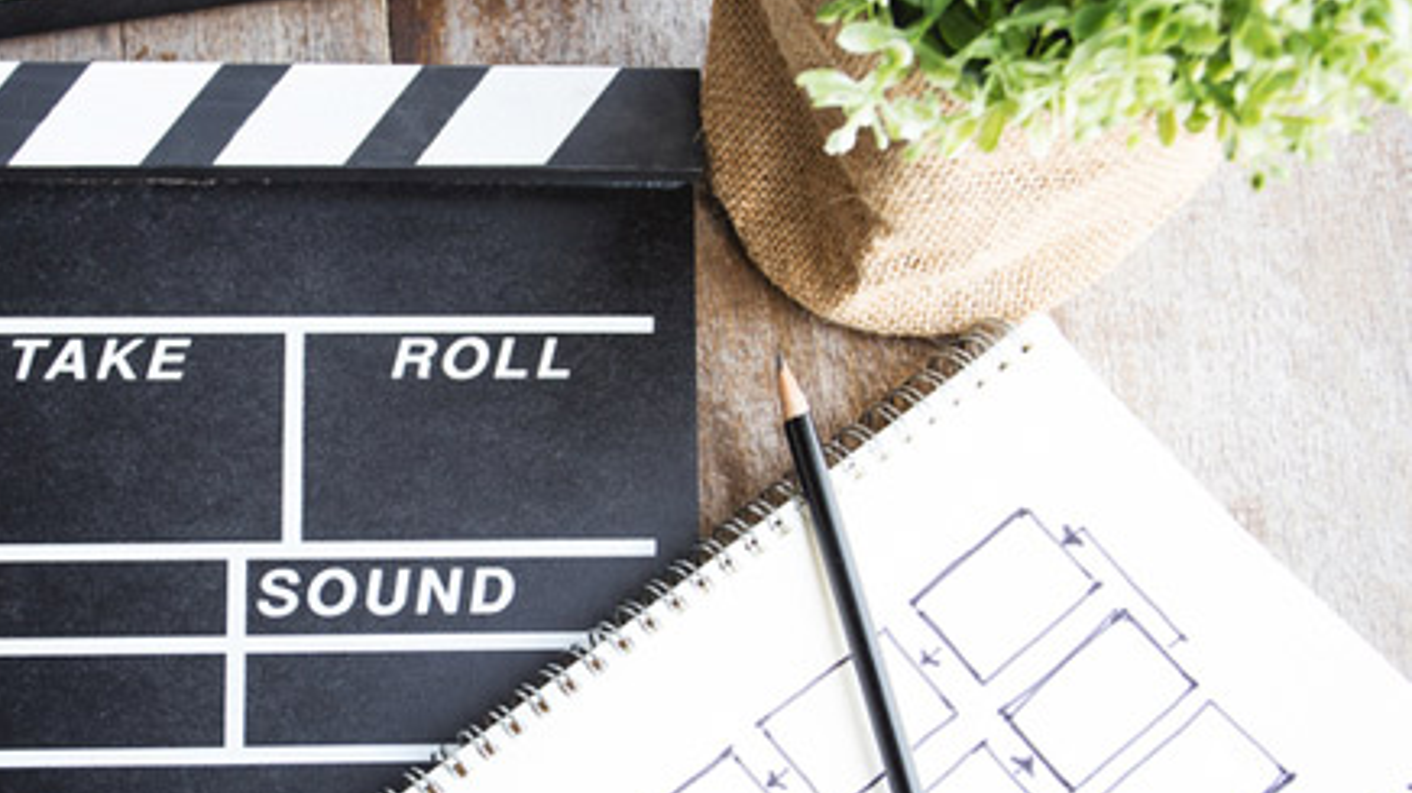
Operator: what's the real distance the pencil near (869,674) to the black and white striped bar near (234,118)
Use meters. Digits only.
Robot: 0.22
